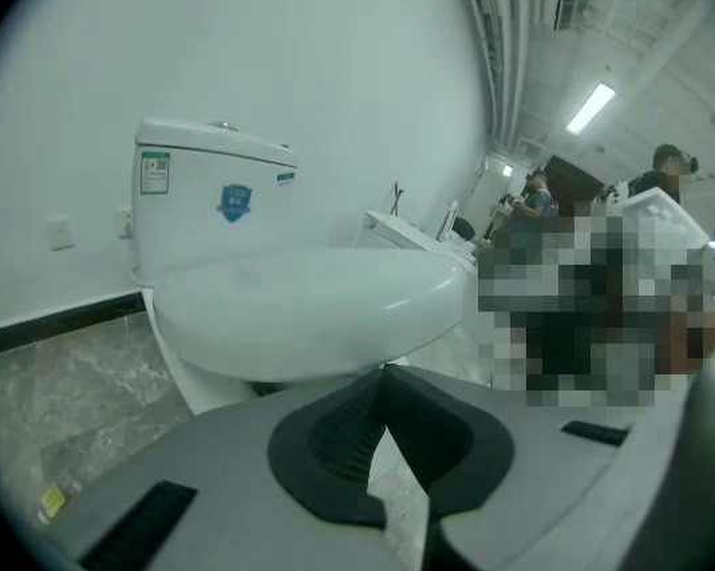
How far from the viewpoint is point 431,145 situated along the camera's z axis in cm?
154.9

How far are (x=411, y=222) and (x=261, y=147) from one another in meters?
2.093

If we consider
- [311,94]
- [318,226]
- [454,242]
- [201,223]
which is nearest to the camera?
[201,223]

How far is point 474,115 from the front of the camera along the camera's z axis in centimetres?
185.7

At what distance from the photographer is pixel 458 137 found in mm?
1872

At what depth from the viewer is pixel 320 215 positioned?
1118mm

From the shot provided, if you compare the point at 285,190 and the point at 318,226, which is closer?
the point at 285,190

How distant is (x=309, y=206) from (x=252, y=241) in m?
0.675

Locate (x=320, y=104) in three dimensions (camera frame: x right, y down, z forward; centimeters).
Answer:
(-18.1, -77.4, 68.9)

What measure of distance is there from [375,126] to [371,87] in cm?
22.8

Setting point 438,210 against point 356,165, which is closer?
point 356,165

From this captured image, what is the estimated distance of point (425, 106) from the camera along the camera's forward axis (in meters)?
1.149

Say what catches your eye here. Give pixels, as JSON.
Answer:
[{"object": "lid", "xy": [311, 306]}]

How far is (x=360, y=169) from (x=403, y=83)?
0.629m

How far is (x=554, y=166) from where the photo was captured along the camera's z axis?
2.445m

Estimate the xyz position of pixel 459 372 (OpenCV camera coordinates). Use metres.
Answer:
(0.515, 0.458, 0.927)

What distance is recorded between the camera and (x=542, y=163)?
2648 millimetres

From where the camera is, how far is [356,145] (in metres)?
0.981
